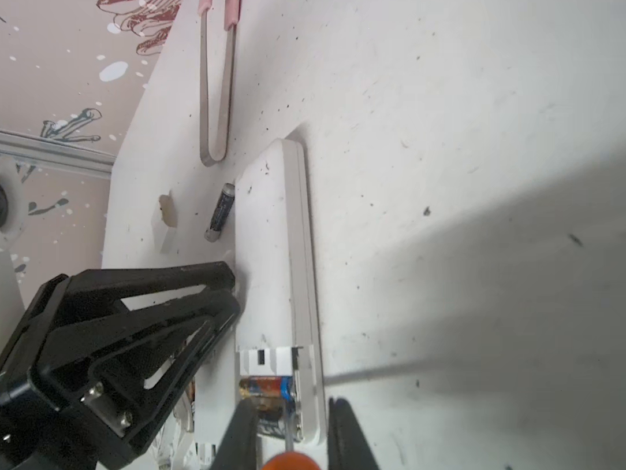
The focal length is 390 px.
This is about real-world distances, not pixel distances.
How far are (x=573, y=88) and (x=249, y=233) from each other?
144 millimetres

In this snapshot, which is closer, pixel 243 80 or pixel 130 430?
pixel 130 430

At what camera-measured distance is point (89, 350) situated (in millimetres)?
160

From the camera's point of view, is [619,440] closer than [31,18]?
Yes

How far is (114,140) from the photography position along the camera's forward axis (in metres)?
0.79

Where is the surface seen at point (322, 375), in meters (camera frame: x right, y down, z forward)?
(0.003, 0.053, 0.168)

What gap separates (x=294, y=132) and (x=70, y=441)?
166 mm

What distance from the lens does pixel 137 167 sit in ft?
1.84

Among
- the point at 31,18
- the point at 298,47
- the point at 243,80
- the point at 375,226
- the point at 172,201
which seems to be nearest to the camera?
the point at 375,226

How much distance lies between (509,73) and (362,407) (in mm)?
115

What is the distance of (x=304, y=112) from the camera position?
0.20 m

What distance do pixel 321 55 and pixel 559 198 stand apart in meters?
0.13

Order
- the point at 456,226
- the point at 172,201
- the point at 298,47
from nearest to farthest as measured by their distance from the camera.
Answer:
the point at 456,226 → the point at 298,47 → the point at 172,201

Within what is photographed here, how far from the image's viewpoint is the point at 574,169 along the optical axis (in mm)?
97

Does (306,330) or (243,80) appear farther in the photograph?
(243,80)

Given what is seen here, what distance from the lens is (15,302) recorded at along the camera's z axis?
0.18 m

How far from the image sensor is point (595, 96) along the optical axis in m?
0.09

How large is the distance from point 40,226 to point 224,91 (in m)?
0.67

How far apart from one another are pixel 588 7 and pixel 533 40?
0.044 feet

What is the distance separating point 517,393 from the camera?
4.15 inches

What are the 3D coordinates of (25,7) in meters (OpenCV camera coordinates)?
(-0.404, -0.299, 0.500)

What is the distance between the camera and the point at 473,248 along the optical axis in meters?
0.12

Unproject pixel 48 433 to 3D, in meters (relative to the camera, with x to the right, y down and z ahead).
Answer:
(-0.106, 0.073, 0.158)
